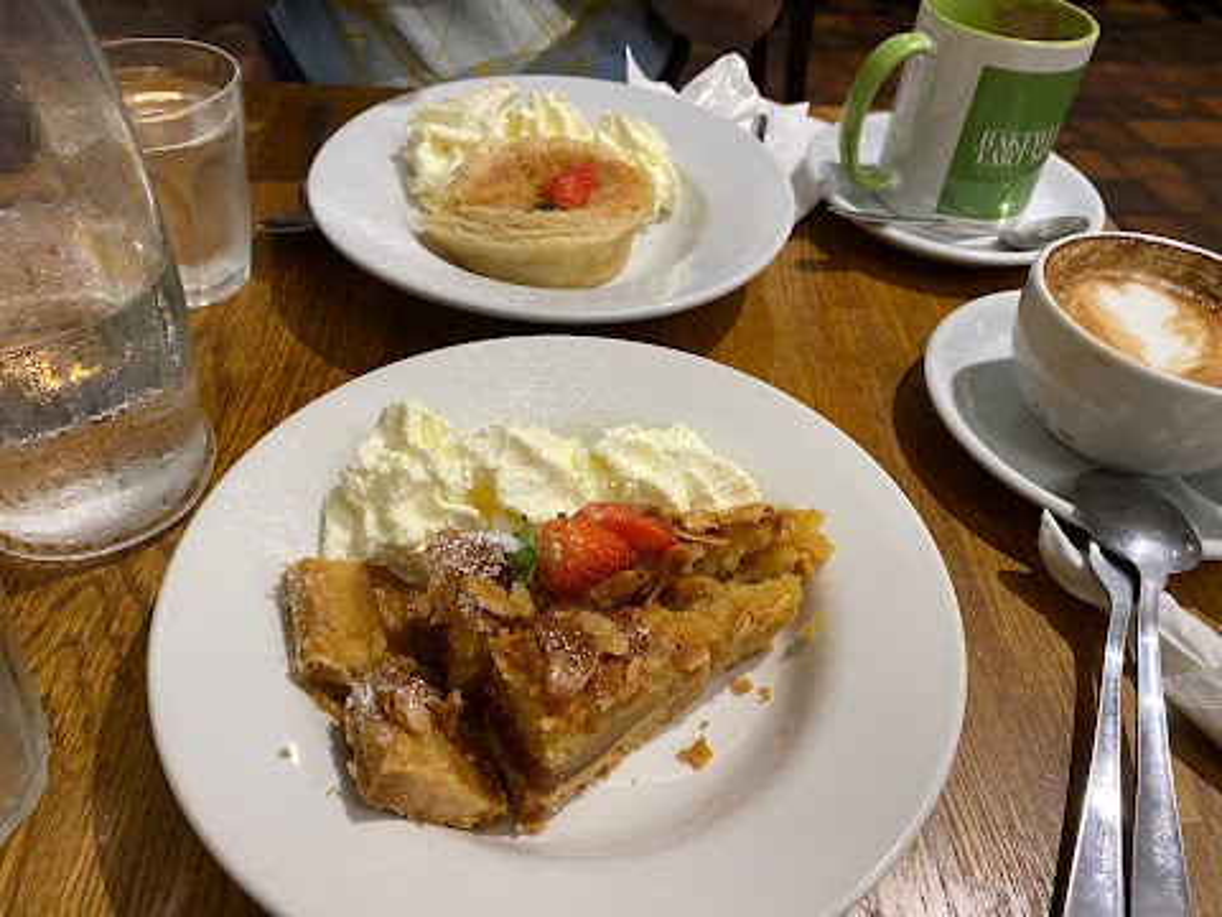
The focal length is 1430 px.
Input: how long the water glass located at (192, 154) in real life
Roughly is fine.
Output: 11 centimeters
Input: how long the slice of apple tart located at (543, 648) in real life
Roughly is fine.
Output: 17 centimeters
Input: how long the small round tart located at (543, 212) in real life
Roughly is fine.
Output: 10 centimeters
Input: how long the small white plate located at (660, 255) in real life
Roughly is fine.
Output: 22 centimeters
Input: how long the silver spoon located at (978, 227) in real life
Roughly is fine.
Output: 12 centimeters
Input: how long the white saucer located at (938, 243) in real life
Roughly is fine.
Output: 15 centimeters
